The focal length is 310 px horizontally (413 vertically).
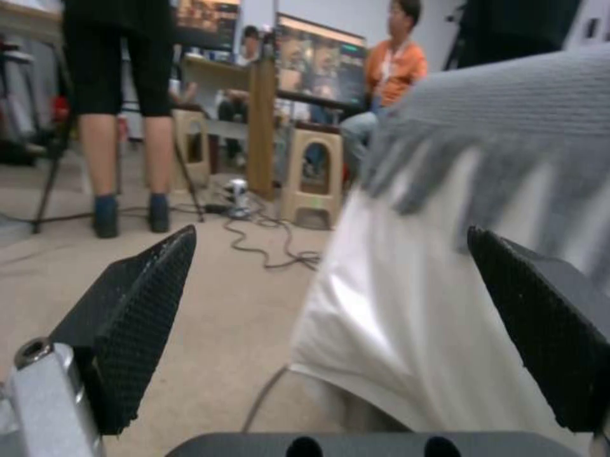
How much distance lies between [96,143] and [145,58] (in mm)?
337

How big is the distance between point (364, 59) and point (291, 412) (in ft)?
6.15

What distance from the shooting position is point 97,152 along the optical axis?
1289 mm

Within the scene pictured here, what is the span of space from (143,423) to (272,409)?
0.26 metres

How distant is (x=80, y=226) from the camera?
4.602ft

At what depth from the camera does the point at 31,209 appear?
1.46 m

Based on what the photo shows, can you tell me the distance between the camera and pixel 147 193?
194.1 cm

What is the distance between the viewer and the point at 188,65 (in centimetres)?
228.1

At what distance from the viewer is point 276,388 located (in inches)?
28.85

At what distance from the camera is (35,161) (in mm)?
2011

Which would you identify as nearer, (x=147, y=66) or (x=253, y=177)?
(x=147, y=66)

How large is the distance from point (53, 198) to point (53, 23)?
654mm

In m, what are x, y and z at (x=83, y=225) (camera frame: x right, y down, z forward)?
(-1.024, -0.011, 1.422)

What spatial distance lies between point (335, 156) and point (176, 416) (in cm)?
143.3

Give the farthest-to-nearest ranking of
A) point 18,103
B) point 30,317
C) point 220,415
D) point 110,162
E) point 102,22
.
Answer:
point 18,103 > point 110,162 > point 102,22 > point 30,317 > point 220,415

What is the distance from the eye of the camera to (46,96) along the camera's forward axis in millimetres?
2426

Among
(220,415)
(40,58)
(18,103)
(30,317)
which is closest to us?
(220,415)

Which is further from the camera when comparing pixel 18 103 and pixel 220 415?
pixel 18 103

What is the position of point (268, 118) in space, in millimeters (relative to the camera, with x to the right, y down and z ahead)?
(-254, -566, 2130)

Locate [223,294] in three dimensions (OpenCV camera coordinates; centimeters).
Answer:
(-28.5, 17.2, 107.7)

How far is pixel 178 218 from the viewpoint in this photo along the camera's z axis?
1.66 m

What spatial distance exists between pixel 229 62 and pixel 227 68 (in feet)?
0.37

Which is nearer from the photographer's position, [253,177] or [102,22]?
[102,22]
